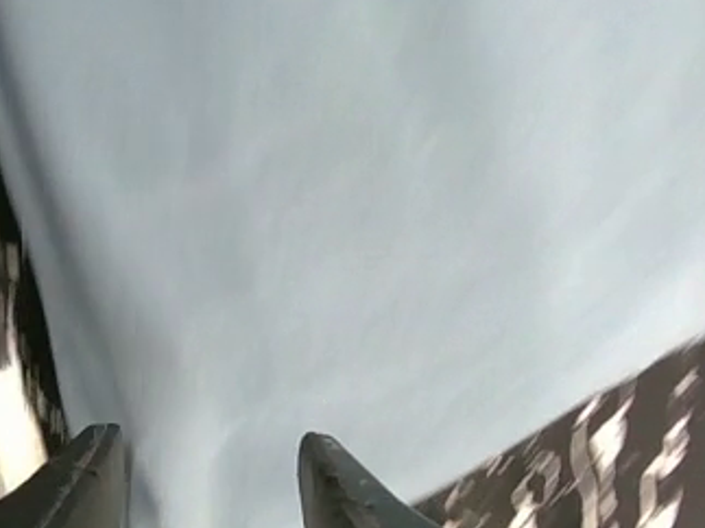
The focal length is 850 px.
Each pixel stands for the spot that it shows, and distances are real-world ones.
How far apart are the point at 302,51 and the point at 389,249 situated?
0.052 meters

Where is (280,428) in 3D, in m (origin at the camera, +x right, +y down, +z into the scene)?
(-0.017, 0.040, 0.202)

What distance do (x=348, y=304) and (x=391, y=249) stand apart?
0.056 feet

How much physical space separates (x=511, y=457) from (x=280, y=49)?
17.0 centimetres

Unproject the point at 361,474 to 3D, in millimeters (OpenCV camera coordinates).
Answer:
(1, 30, 120)

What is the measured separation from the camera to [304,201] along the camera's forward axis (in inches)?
7.54

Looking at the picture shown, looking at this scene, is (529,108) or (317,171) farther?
(529,108)

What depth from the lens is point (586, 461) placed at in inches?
12.49

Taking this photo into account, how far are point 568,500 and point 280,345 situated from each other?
166 millimetres

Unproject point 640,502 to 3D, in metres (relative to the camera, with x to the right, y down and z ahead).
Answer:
(0.112, 0.094, 0.345)

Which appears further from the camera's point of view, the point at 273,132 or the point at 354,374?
the point at 354,374

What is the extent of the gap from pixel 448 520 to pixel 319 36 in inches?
6.51

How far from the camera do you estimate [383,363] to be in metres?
0.215

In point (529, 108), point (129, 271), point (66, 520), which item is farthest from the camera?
point (529, 108)

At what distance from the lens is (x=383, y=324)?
21.2 cm

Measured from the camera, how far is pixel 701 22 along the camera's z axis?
0.266 m

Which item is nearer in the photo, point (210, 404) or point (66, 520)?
point (66, 520)

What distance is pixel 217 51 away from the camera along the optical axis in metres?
0.173

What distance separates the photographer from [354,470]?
0.402ft

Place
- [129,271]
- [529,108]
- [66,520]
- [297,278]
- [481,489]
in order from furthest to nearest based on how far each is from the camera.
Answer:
[481,489]
[529,108]
[297,278]
[129,271]
[66,520]

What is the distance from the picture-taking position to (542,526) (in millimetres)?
310

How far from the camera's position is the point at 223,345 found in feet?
0.618

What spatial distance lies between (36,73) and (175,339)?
6.2cm
